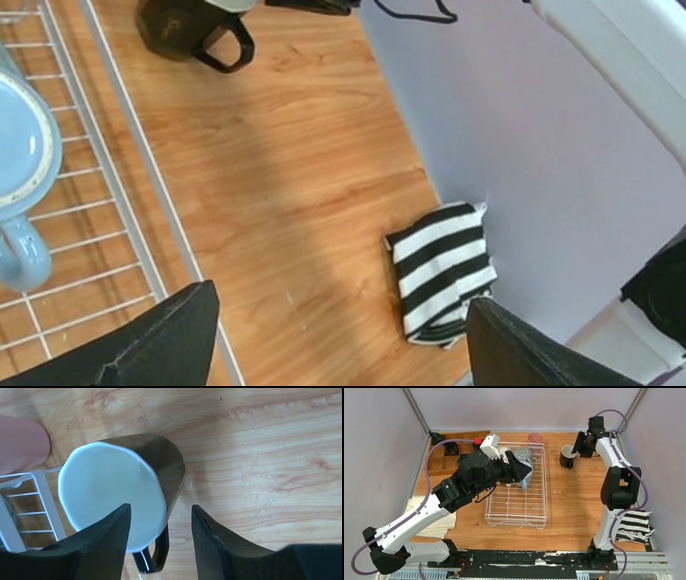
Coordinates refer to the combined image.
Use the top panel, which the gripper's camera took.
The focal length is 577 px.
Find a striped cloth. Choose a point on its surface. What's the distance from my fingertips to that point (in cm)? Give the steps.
Where the fingertips would meet: at (340, 303), depth ≈ 14.9 cm
Striped cloth: at (443, 271), depth ≈ 69.3 cm
Forward = object depth − fingertip depth = 69.3 − 14.9 = 54.4 cm
Right of the fingertips ≈ 12.2 cm
Down from the fingertips ≈ 2.9 cm
Total distance = √(forward² + right² + down²) = √(54.4² + 12.2² + 2.9²) = 55.8 cm
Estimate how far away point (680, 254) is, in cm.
33.1
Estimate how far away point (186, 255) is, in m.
0.40
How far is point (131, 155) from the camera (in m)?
0.51
